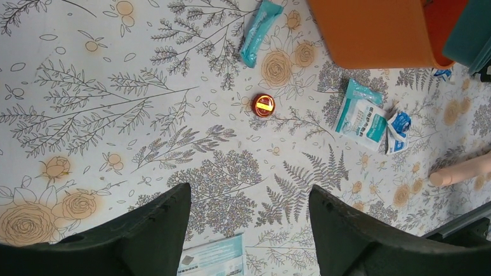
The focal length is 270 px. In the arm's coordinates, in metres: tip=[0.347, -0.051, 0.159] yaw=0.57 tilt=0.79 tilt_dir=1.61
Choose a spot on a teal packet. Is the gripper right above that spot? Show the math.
Teal packet: at (249, 50)
Going straight down, the gripper lands at: (184, 146)
Gap right in the image ≈ 0.067 m
Gap up in the image ≈ 0.096 m
Image right, in the arm's axes = (cos(yaw), sin(yaw)) = (cos(0.57), sin(0.57)) = (0.842, 0.540)
Image up, in the arm's axes = (-sin(yaw), cos(yaw)) = (-0.540, 0.842)
Move = gap right × image right + gap up × image up = 0.067 × (0.842, 0.540) + 0.096 × (-0.540, 0.842) = (0.005, 0.117) m
Goal = tip + move = (0.347, -0.051) + (0.005, 0.117) = (0.352, 0.066) m
Distance to move = √(0.005² + 0.117²) = 0.117 m
Lined up (within 0.02 m)? 0.117 ≥ 0.02, so no
